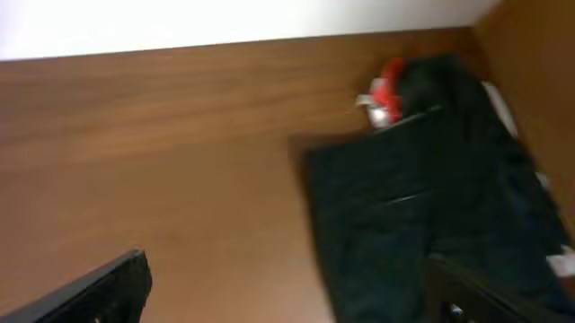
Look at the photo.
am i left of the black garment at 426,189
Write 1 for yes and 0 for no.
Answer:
1
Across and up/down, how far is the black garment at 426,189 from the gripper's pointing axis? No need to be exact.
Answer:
Right by 19 cm / down by 13 cm.
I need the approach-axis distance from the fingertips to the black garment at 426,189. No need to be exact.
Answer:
28 cm.
